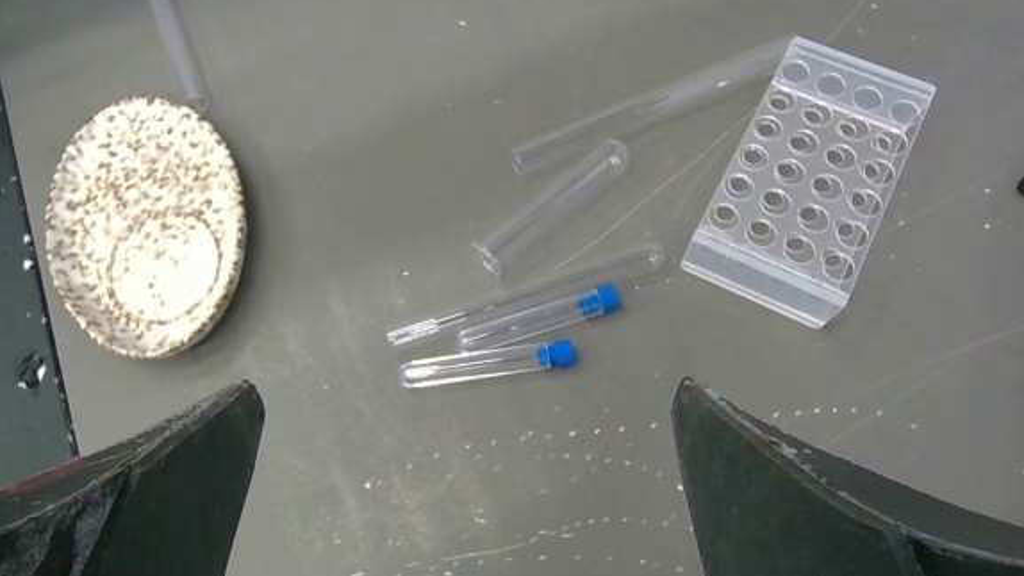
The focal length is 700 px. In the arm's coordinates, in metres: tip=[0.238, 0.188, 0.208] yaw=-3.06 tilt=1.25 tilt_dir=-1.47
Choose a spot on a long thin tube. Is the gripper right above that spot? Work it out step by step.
Long thin tube: at (632, 266)
Spot straight below the gripper: (495, 504)
Gap right in the image ≈ 0.073 m
Gap up in the image ≈ 0.119 m
Image right, in the arm's axes = (cos(yaw), sin(yaw)) = (cos(-3.06), sin(-3.06)) = (-0.997, -0.082)
Image up, in the arm's axes = (-sin(yaw), cos(yaw)) = (0.082, -0.997)
Move = gap right * image right + gap up * image up = 0.073 * (-0.997, -0.082) + 0.119 * (0.082, -0.997) = (-0.063, -0.125) m
Target = tip + move = (0.238, 0.188) + (-0.063, -0.125) = (0.175, 0.063) m
Distance to move = sqrt((-0.063)^2 + (-0.125)^2) = 0.140 m
Lined up (within 0.02 m)? 0.140 >= 0.02, so no
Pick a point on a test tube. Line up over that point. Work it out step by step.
Test tube: at (577, 188)
Spot straight below the gripper: (495, 504)
Gap right in the image ≈ 0.046 m
Gap up in the image ≈ 0.167 m
Image right, in the arm's axes = (cos(yaw), sin(yaw)) = (cos(-3.06), sin(-3.06)) = (-0.997, -0.082)
Image up, in the arm's axes = (-sin(yaw), cos(yaw)) = (0.082, -0.997)
Move = gap right * image right + gap up * image up = 0.046 * (-0.997, -0.082) + 0.167 * (0.082, -0.997) = (-0.032, -0.170) m
Target = tip + move = (0.238, 0.188) + (-0.032, -0.170) = (0.206, 0.018) m
Distance to move = sqrt((-0.032)^2 + (-0.170)^2) = 0.173 m
Lined up already (within 0.02 m)? 0.173 >= 0.02, so no
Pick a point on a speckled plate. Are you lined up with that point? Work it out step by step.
Speckled plate: at (145, 222)
Spot straight below the gripper: (495, 504)
Gap right in the image ≈ -0.198 m
Gap up in the image ≈ 0.155 m
Image right, in the arm's axes = (cos(yaw), sin(yaw)) = (cos(-3.06), sin(-3.06)) = (-0.997, -0.082)
Image up, in the arm's axes = (-sin(yaw), cos(yaw)) = (0.082, -0.997)
Move = gap right * image right + gap up * image up = -0.198 * (-0.997, -0.082) + 0.155 * (0.082, -0.997) = (0.210, -0.138) m
Target = tip + move = (0.238, 0.188) + (0.210, -0.138) = (0.448, 0.050) m
Distance to move = sqrt(0.210^2 + (-0.138)^2) = 0.251 m
Lined up (within 0.02 m)? 0.251 >= 0.02, so no
